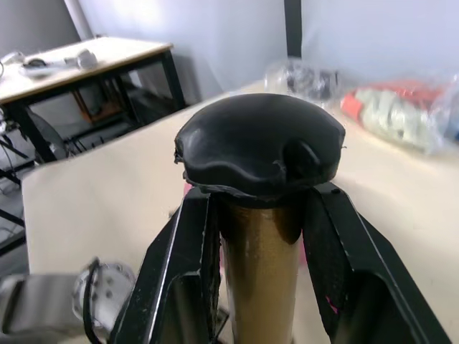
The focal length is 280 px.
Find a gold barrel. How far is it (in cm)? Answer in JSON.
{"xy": [260, 236], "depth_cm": 8.2}
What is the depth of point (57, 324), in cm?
24.9
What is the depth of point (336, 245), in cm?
6.3
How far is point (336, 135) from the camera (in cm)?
7.5
